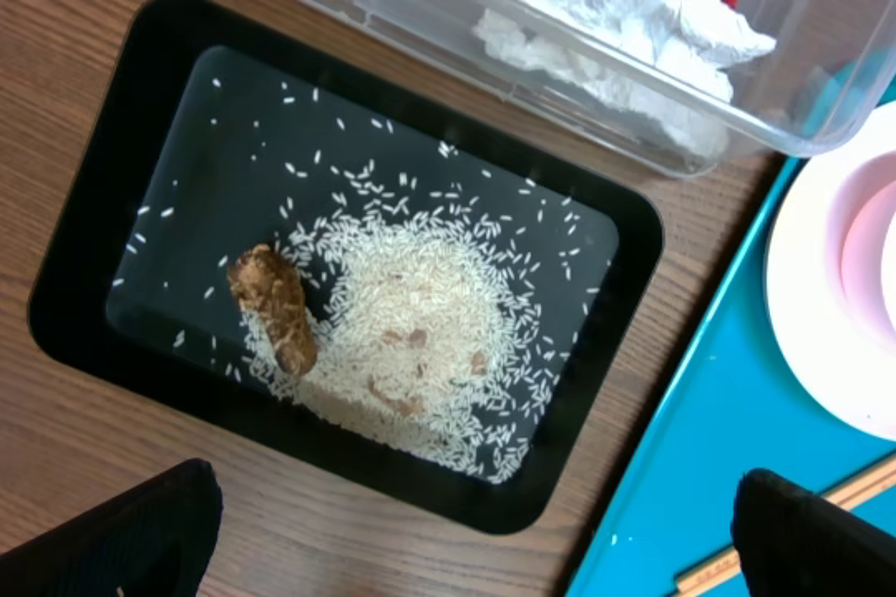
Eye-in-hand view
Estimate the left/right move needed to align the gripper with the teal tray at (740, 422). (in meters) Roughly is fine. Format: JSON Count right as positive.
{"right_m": 0.15}
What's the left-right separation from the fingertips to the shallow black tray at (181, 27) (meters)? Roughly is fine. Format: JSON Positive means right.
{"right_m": -0.14}
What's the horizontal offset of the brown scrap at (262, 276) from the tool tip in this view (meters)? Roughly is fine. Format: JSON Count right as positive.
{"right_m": -0.11}
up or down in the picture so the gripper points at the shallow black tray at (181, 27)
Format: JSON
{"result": "up"}
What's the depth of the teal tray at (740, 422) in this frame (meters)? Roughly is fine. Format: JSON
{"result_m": 0.31}
